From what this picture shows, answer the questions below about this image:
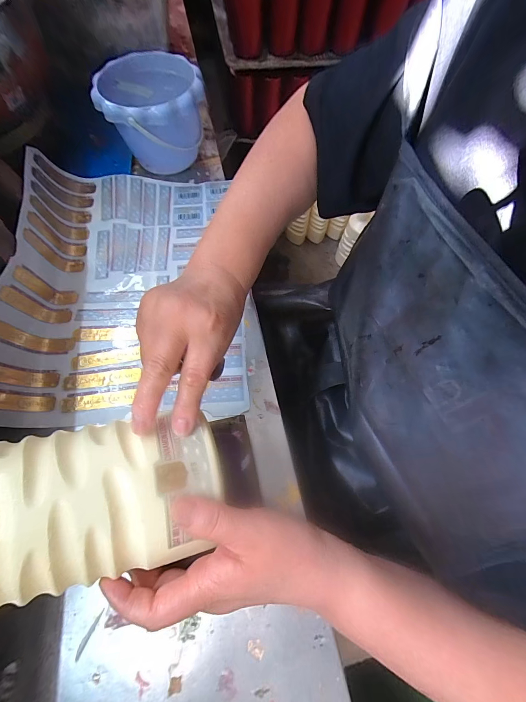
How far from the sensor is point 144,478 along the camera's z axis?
20.0cm

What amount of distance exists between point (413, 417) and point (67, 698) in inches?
14.81

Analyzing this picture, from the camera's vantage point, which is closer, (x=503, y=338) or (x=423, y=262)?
(x=503, y=338)

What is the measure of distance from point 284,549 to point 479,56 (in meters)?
0.301

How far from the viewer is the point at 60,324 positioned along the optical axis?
0.394m

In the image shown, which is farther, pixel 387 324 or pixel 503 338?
pixel 387 324

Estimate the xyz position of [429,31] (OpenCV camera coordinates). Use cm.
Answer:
(10.4, -19.9, 18.6)

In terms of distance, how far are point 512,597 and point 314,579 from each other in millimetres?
122

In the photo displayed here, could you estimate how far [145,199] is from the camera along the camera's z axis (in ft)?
1.569

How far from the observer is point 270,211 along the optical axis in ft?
0.951

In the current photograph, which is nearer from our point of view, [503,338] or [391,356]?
[503,338]

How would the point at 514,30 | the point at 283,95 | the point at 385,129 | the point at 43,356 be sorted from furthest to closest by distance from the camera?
the point at 283,95
the point at 43,356
the point at 385,129
the point at 514,30

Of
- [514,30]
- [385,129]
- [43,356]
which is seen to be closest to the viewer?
[514,30]

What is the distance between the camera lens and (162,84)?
47.8 cm

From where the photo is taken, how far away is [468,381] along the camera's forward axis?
17.6 centimetres

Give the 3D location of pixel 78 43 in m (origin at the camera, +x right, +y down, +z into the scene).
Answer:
(-0.322, -0.537, 0.524)

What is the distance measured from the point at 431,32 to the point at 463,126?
7.4 cm

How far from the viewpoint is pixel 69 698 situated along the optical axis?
0.850 feet

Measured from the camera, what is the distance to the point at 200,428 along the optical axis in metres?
0.230

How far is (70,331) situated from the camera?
38.9 centimetres

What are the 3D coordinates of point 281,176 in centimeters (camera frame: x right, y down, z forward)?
(1.7, -16.7, 28.7)

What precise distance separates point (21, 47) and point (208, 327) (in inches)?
20.38

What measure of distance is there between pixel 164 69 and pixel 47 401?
0.525m
